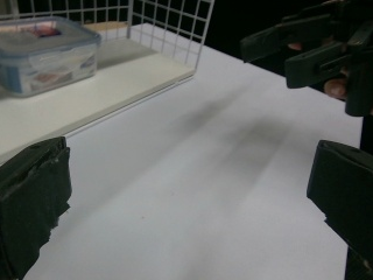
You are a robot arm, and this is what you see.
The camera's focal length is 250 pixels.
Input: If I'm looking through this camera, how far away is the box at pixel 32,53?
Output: about 23.2 cm
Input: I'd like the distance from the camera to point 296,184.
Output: about 27.0 cm
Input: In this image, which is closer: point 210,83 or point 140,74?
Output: point 140,74
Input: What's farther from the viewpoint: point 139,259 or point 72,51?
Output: point 72,51
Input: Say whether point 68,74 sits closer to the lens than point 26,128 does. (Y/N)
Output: N
